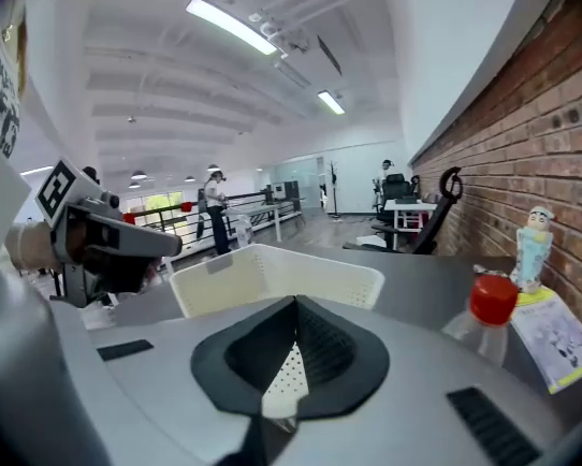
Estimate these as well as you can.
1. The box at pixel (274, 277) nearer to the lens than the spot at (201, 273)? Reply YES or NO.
NO
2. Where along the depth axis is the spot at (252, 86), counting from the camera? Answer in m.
2.70 metres
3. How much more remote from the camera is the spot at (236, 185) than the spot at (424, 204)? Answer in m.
4.33 metres
